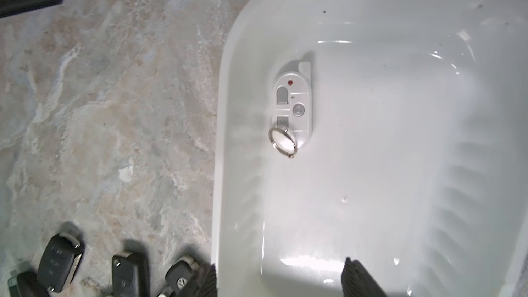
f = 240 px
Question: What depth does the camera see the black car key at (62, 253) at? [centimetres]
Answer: 24.1 centimetres

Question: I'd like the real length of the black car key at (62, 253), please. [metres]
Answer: 0.057 metres

